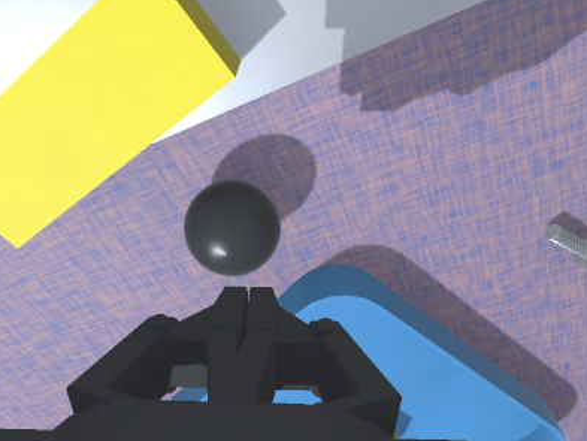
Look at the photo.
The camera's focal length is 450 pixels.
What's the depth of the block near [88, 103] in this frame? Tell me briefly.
The block near [88, 103] sits about 14.9 cm away.
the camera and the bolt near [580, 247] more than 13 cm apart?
Yes
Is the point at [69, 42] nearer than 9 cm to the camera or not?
No
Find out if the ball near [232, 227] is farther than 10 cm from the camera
Yes
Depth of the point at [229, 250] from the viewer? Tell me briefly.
It's roughly 16.6 cm from the lens.
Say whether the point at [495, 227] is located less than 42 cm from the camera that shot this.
Yes
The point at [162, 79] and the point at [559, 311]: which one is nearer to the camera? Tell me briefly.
That's the point at [162, 79].
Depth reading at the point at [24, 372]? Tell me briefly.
I'd estimate 25.2 cm.
